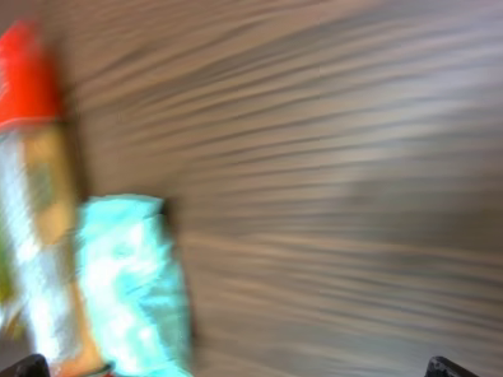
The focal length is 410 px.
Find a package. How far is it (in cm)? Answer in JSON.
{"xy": [131, 279], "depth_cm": 27.1}
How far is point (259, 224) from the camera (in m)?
0.248
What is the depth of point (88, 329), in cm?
29.5
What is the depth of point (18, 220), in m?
0.280
